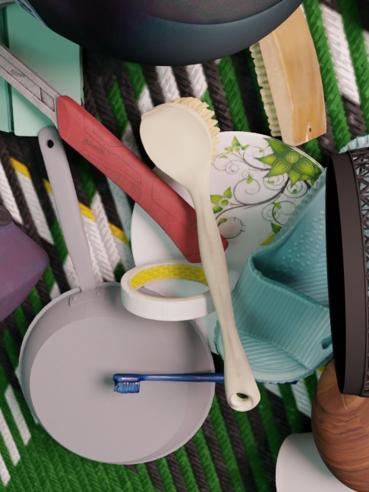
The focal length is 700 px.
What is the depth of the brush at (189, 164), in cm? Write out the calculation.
Edges: (159, 104), (258, 404)
Actual span parallel to the image plane ≈ 26.3 cm
Span in the image = √((258 − 159)² + (404 − 104)²) = 316 px
Depth = focal length × actual span / span in the image = 700 × 26.3 / 316 = 58.3 cm
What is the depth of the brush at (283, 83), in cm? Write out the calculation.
Edges: (277, 28), (304, 143)
Actual span parallel to the image plane ≈ 10.0 cm
Span in the image = √((304 − 277)² + (143 − 28)²) = 118 px
Depth = focal length × actual span / span in the image = 700 × 10.0 / 118 = 59.3 cm
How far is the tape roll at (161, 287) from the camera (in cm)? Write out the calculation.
Edges: (121, 292), (209, 292)
Actual span parallel to the image plane ≈ 8.0 cm
Span in the image = 209 − 121 = 88 px
Depth = focal length × actual span / span in the image = 700 × 8.0 / 88 = 63.6 cm
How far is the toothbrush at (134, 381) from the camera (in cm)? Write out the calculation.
Edges: (114, 382), (223, 382)
Actual span parallel to the image plane ≈ 10.5 cm
Span in the image = 223 − 114 = 109 px
Depth = focal length × actual span / span in the image = 700 × 10.5 / 109 = 67.4 cm
